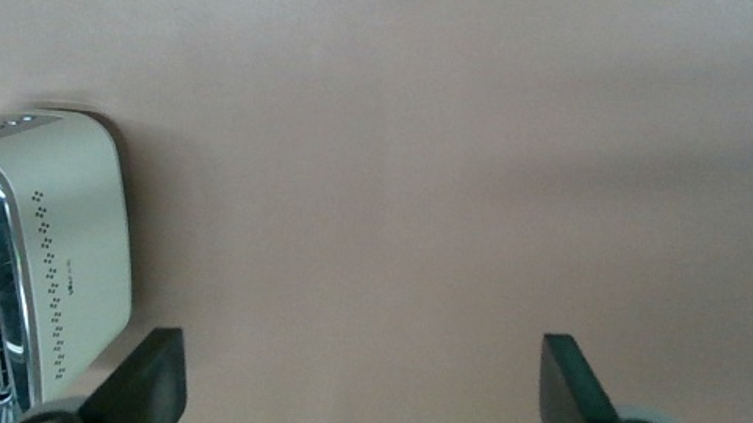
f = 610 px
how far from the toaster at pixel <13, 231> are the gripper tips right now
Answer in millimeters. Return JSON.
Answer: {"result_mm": 405}
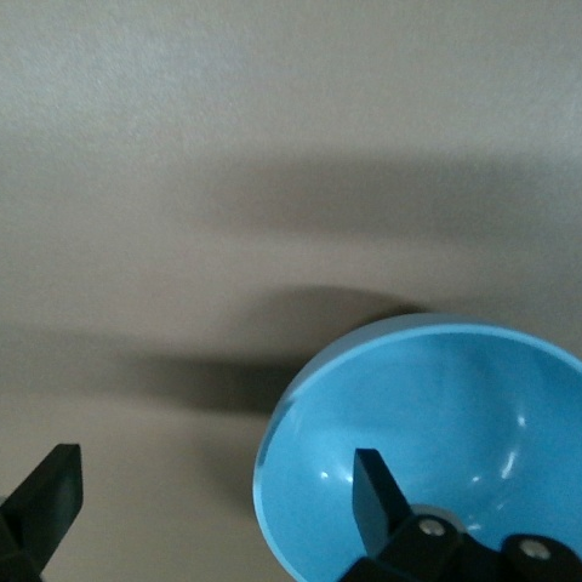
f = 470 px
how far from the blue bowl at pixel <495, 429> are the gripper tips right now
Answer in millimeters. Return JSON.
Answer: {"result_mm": 128}
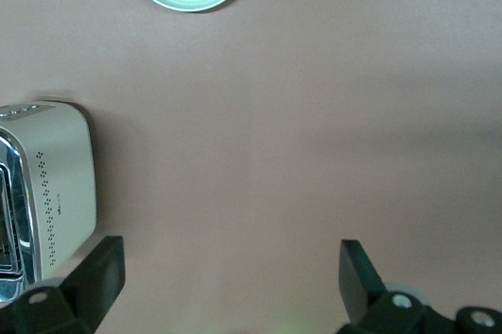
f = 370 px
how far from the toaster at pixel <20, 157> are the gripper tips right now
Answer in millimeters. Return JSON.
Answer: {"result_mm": 395}
